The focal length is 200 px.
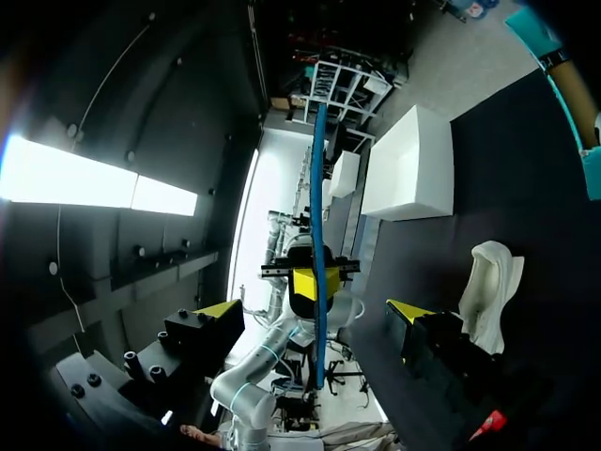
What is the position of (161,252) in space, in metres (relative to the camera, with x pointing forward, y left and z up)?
(2.630, 2.644, -0.361)

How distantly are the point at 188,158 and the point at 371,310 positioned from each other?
148.04 inches

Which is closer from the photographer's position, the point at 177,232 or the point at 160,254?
the point at 160,254

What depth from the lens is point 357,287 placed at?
40.92 inches

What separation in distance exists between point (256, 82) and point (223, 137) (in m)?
1.58

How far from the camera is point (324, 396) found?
9.311 ft

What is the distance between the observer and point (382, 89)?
2592 mm

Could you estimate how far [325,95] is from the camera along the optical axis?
126.24 inches

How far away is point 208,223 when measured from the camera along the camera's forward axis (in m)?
4.52

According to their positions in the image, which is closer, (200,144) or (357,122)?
(200,144)

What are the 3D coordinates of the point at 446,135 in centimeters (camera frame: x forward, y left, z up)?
(43.7, -38.9, 28.2)

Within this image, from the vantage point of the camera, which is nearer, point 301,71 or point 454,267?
point 454,267

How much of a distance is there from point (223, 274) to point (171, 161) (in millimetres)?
3243

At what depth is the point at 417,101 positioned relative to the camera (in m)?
1.89

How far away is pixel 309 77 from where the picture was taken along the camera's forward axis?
2702 mm

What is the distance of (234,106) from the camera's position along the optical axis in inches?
151.55

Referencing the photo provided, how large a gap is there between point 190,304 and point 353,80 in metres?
6.11

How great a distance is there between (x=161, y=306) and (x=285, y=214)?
3.23m

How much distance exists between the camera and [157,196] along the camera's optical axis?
4.529 ft

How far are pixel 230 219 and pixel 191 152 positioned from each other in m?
2.09

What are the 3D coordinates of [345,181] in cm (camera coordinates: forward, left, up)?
(147.3, -23.3, 38.0)

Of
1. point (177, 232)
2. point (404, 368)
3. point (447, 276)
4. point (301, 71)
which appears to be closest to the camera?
point (447, 276)

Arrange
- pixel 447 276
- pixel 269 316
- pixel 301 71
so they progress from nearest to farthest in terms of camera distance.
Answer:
pixel 447 276 < pixel 269 316 < pixel 301 71
